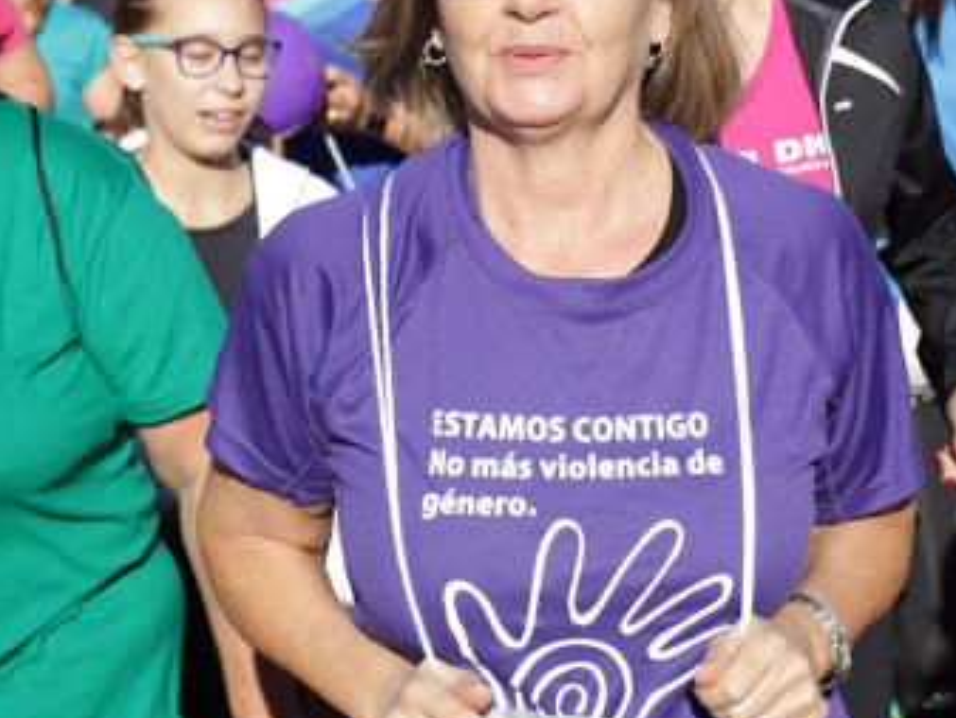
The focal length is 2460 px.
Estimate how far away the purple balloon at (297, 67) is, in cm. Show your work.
Edge pixels: (292, 17), (280, 139)
Actual size ~ 23.3 cm
Size in the image = sqrt((292 - 280)**2 + (139 - 17)**2) = 123 px
Distance from the camera = focal length * actual size / size in the image = 2460 * 23.3 / 123 = 466.0 cm
